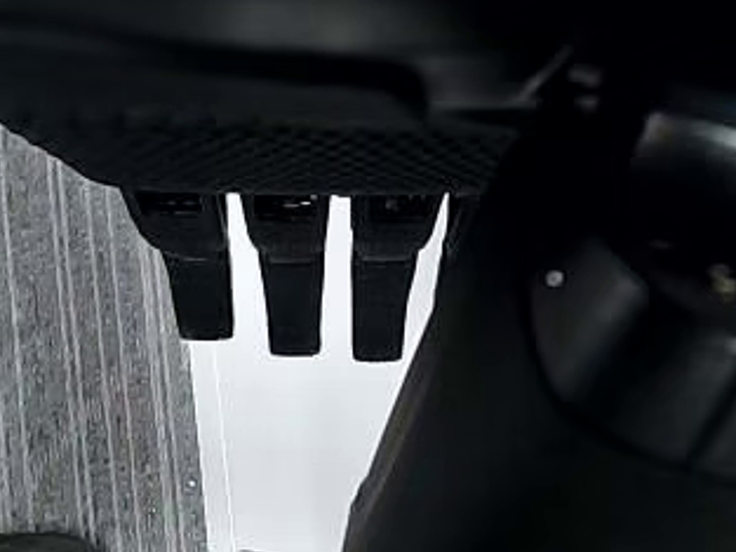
- Of the point at column 10, row 285 and the point at column 318, row 543, which is a longer way from the camera? Tell me briefly.
- My answer is the point at column 10, row 285.
- Could you check if the point at column 121, row 229 is closer to the camera than 33 cm?
- No.
- Estimate the camera's range to the point at column 88, row 297. Tell me briefly.
- 58.6 cm, roughly.
- What's the z-distance of the point at column 184, row 435 from the camera? Tell me briefly.
- 58.1 cm, roughly.
- Along the viewing direction, how far away is the point at column 78, row 341? Tell me briefly.
- About 57.2 cm from the camera.
